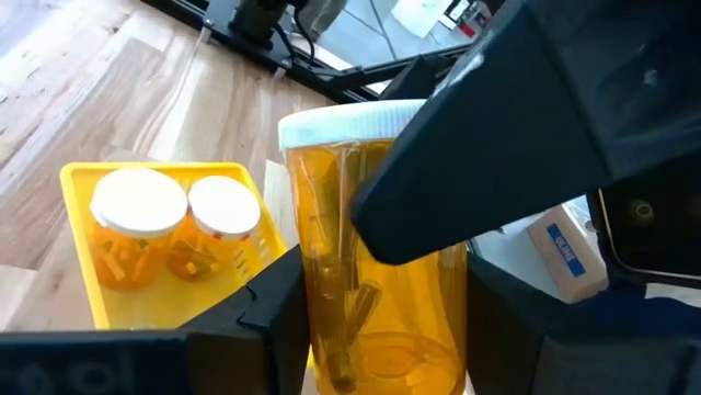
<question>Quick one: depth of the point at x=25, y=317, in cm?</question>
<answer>Roughly 19 cm</answer>
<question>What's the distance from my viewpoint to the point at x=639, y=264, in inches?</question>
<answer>Roughly 5 in</answer>
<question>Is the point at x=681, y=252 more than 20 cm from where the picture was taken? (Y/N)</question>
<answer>N</answer>
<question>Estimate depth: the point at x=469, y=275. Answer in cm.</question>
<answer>Roughly 8 cm</answer>
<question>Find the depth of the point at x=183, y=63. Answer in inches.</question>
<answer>Roughly 16 in</answer>
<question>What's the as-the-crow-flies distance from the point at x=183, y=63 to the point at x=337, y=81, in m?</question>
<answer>Roughly 0.23 m</answer>
